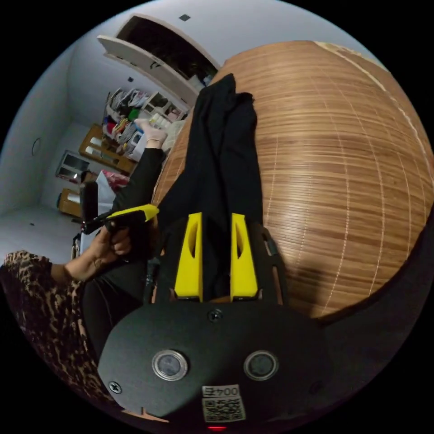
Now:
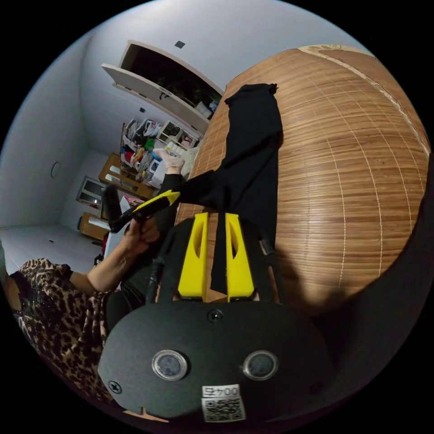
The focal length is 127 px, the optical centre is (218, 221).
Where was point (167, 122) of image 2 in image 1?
[155, 93]
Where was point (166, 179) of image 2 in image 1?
[145, 154]
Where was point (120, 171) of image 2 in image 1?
[101, 143]
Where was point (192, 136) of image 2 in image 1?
[180, 109]
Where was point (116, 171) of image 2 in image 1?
[97, 143]
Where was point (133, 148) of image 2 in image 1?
[115, 119]
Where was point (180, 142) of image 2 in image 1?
[166, 114]
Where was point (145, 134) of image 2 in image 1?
[130, 104]
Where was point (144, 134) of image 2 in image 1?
[129, 104]
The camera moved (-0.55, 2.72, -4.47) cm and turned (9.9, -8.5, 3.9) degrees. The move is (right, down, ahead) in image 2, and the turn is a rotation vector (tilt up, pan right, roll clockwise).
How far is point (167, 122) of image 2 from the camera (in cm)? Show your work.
Same point in image 1: (155, 93)
Lens distortion: too large to triangulate
Depth ≈ 186.5 cm
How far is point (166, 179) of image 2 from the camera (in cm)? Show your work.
Same point in image 1: (145, 154)
Lens distortion: too large to triangulate
Depth ≈ 68.4 cm
